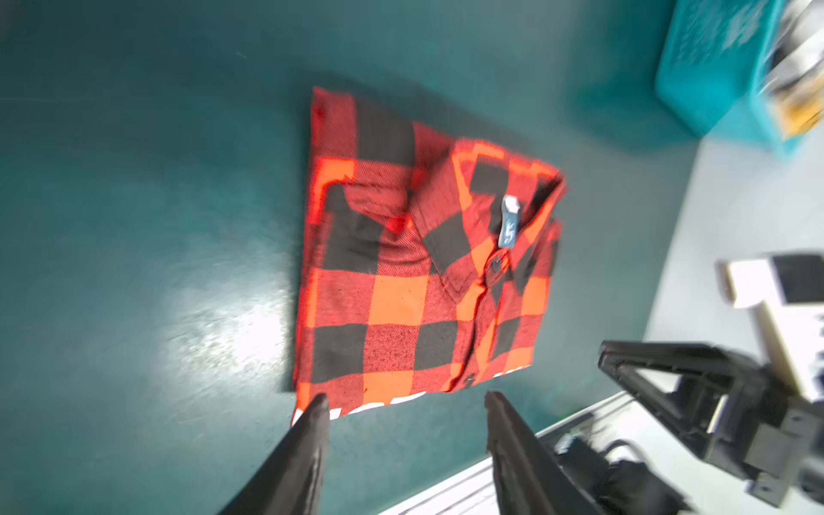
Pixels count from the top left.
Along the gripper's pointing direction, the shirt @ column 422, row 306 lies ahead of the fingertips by 10.6 cm.
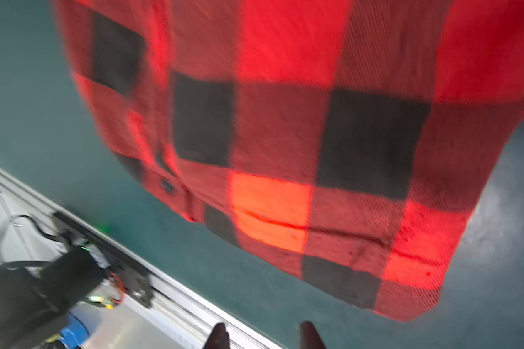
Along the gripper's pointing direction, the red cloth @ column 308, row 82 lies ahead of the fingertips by 4.9 cm.
